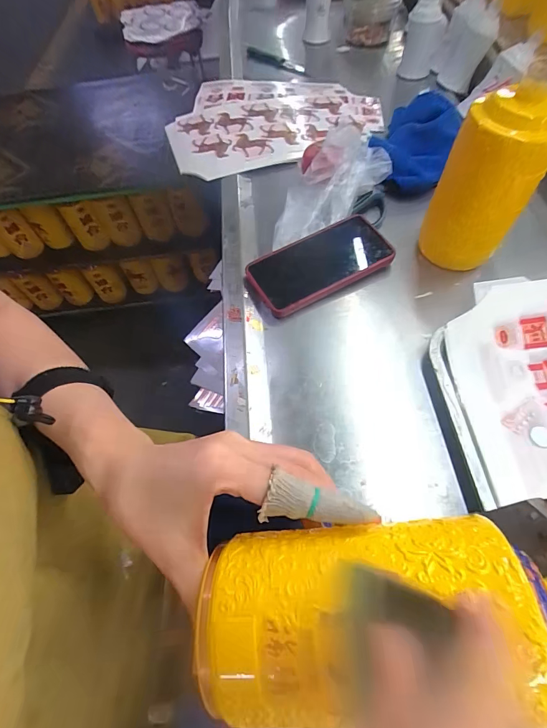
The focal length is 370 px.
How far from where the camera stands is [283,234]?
18.06 inches

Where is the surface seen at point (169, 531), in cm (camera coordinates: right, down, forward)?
(-5.8, 9.4, 20.5)

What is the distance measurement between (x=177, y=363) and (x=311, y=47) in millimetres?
889

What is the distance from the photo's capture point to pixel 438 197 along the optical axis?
15.07 inches

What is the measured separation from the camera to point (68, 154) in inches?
36.03

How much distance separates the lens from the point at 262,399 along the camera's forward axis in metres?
0.36

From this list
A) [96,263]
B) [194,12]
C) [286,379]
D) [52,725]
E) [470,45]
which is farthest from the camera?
[194,12]

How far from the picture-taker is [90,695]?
26.2 centimetres

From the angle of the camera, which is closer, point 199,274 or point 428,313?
point 428,313

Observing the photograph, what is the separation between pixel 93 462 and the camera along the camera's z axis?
9.06 inches

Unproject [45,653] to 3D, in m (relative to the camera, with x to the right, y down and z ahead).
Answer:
(-0.152, 0.193, 0.243)

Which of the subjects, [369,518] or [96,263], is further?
[96,263]

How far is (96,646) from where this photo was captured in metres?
0.28

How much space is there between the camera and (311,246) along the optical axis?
1.454 ft

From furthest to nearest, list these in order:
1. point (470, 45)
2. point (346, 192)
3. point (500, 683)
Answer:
point (470, 45), point (346, 192), point (500, 683)

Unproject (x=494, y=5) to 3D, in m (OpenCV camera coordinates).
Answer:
(0.366, -0.593, 0.604)

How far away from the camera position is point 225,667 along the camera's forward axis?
0.18 m

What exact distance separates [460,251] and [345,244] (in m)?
0.13

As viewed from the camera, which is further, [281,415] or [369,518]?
[281,415]

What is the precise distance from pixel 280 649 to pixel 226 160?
0.59 meters

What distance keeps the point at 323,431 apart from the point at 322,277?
186mm

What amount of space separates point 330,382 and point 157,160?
0.87m

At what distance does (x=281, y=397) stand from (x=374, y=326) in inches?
5.16
